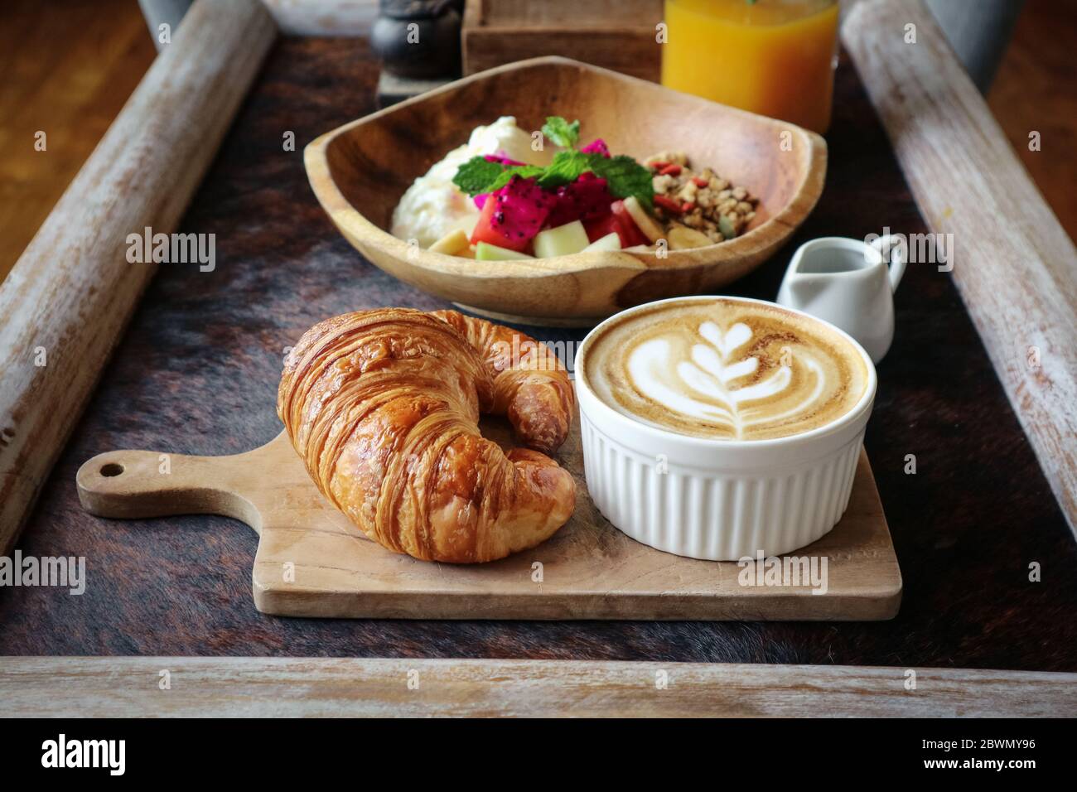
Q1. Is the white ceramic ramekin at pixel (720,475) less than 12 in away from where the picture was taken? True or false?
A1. False.

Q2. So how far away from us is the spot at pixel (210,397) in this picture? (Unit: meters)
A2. It's 0.738 m away.

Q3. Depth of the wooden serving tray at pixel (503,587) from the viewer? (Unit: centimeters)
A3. Approximately 62.1 cm.

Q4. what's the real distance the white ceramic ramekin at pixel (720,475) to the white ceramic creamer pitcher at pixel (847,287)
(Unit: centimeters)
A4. Estimated: 14.3 cm.

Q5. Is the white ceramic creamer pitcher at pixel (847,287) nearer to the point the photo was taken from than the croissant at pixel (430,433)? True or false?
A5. False.

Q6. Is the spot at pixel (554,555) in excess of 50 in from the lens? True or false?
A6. False.

